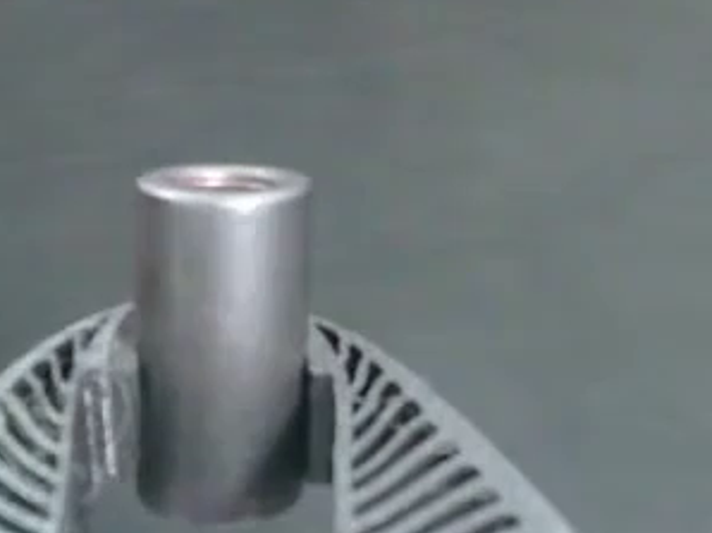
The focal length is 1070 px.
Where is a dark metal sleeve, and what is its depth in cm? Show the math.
Position in the image: (221, 333)
Opposite edges: (137, 344), (307, 344)
Size in the image = 307 - 137 = 170 px
Real size: about 2.0 cm
Depth = focal length * real size / size in the image = 1070 * 2.0 / 170 = 12.6 cm
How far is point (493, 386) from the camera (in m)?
0.219
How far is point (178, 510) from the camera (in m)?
0.123
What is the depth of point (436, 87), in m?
0.268
